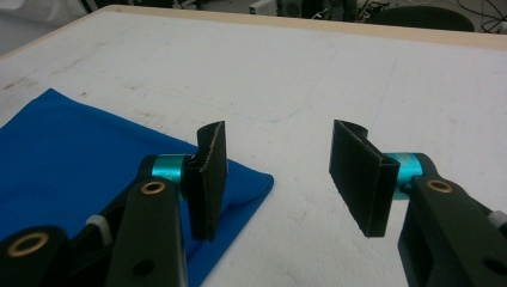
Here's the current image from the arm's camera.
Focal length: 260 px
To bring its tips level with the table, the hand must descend 3.6 inches.
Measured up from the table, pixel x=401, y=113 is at 0.0 inches.
